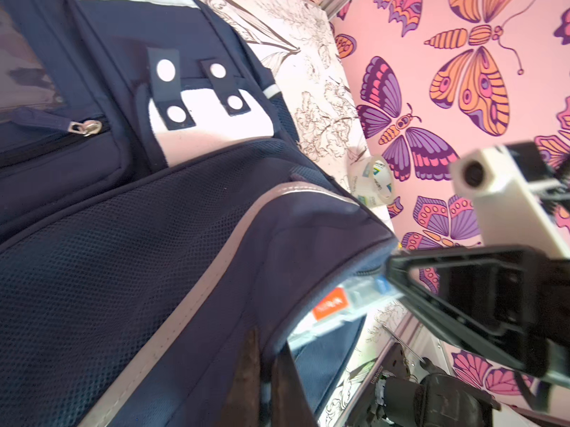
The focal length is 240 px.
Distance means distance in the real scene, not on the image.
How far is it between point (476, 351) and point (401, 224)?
0.558 meters

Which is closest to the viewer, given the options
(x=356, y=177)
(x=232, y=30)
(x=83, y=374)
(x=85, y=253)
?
(x=83, y=374)

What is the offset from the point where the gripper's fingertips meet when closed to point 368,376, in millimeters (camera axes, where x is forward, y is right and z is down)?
(344, 152, 217)

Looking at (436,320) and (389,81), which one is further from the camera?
(389,81)

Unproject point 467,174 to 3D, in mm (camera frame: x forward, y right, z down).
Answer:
(202, 143, -29)

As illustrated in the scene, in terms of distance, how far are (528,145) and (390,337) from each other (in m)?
0.433

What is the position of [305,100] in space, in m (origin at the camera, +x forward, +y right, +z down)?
(0.471, 0.038, -0.208)

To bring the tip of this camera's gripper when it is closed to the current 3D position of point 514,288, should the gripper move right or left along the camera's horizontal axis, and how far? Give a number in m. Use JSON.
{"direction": "right", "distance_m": 0.140}

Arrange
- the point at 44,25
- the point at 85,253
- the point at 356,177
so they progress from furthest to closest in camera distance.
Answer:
the point at 356,177 → the point at 44,25 → the point at 85,253

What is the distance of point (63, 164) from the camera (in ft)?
0.480

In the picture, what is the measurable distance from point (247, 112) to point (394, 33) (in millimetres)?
533

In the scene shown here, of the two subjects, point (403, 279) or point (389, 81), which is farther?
point (389, 81)

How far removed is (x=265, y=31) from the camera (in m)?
0.429

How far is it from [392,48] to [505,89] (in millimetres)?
238

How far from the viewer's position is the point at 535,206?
6.62 inches

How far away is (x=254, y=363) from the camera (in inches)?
3.05

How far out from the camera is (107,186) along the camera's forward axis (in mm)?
158

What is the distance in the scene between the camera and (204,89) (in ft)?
0.702

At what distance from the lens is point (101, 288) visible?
12.6 cm

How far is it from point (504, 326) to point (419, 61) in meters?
0.578

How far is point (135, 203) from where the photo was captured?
148 millimetres

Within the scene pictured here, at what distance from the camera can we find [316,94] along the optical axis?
50.0 cm

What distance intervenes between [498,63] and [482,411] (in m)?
0.536

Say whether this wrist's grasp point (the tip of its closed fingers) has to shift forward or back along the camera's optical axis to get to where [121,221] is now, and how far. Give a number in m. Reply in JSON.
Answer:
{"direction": "forward", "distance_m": 0.047}

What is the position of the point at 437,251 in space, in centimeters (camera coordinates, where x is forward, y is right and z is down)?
(16.1, 9.5, 2.2)

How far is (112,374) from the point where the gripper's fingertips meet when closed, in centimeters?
7.9
